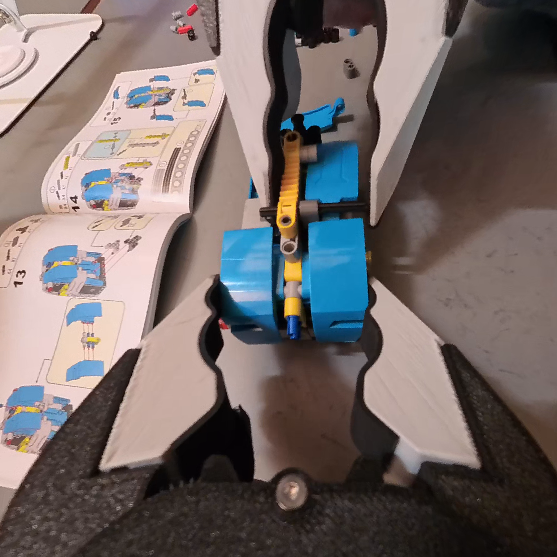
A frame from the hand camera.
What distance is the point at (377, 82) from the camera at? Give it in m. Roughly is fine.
0.11 metres
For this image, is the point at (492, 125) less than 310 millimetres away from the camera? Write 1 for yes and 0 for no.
1
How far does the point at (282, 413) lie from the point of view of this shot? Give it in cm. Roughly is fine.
15 centimetres
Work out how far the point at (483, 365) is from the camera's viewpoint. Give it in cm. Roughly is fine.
14 centimetres
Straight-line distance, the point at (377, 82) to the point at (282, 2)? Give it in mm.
45 millimetres
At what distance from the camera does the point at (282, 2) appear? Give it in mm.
113 millimetres
